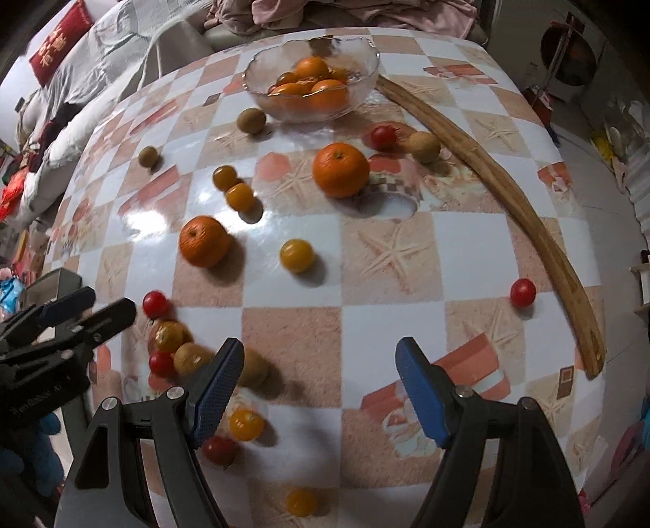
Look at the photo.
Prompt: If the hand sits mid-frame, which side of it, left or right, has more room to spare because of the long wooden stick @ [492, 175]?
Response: left

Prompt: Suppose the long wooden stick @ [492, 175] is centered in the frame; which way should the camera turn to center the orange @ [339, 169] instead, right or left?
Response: left

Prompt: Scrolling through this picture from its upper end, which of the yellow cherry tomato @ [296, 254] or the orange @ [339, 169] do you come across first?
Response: the orange

